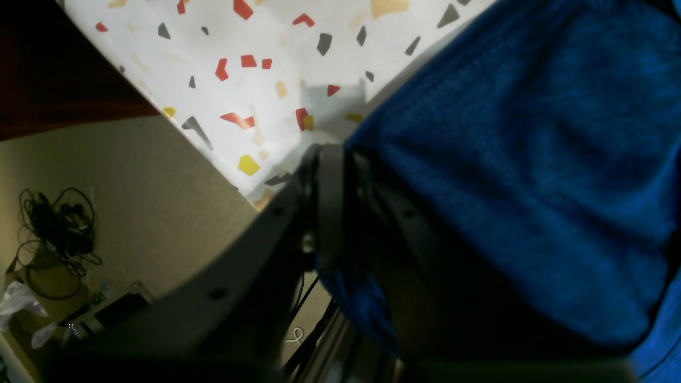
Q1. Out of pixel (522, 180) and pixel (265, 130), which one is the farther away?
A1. pixel (265, 130)

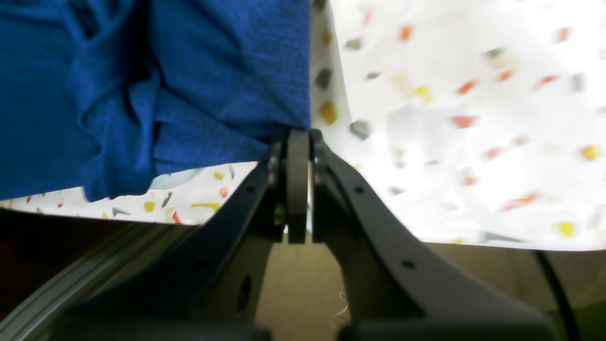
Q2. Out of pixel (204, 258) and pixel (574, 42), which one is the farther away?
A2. pixel (574, 42)

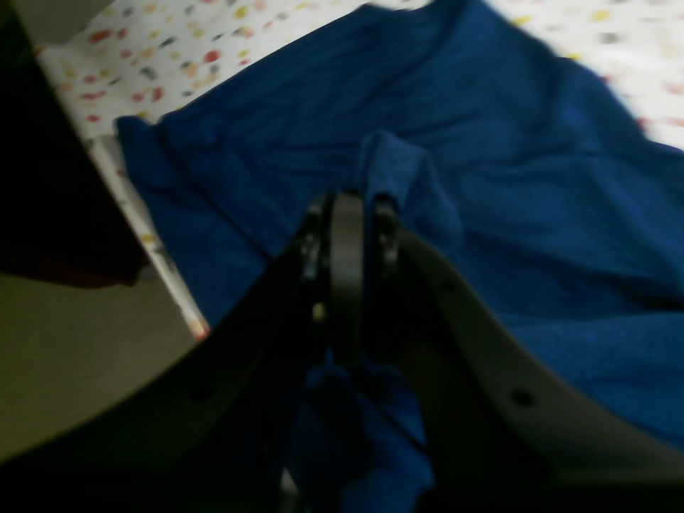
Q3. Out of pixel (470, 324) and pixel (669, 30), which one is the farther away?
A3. pixel (669, 30)

